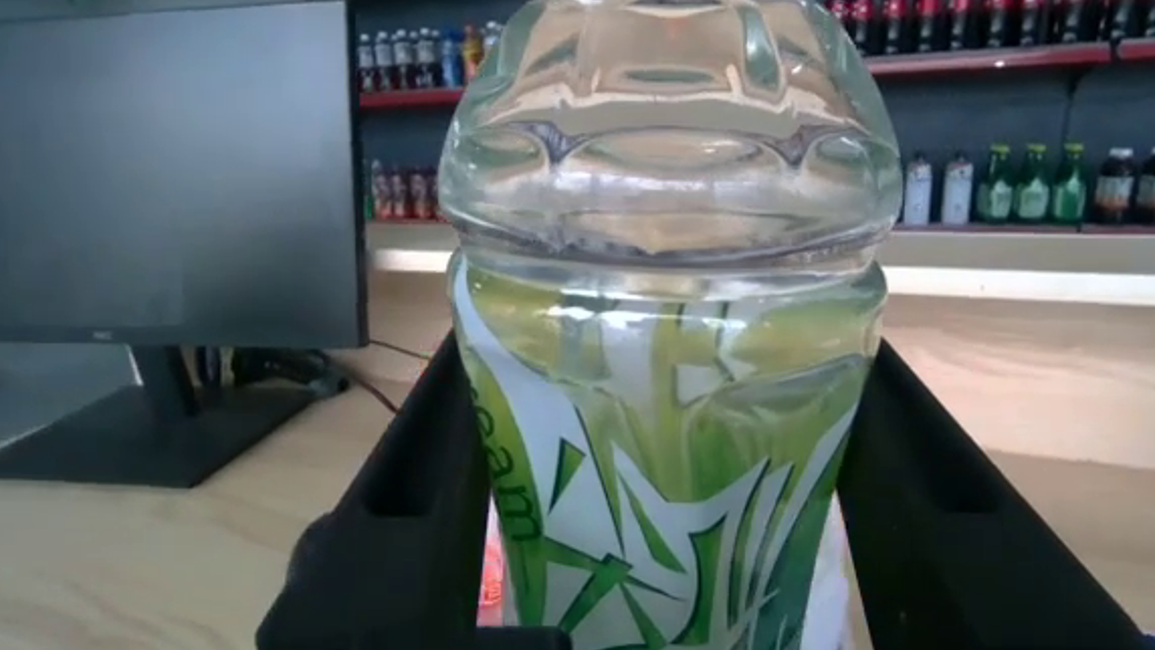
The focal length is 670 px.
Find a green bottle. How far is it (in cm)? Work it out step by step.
Pixel: (1032, 184)
Opposite edges: (1031, 144), (1031, 221)
Size in pixels = 221 − 144 = 77 px
Real size ≈ 19.8 cm
Distance from the camera = focal length × real size / size in pixels = 670 × 19.8 / 77 = 172.3 cm
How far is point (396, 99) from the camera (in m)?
2.005
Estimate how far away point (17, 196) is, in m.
0.617
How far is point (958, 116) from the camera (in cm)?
179.5
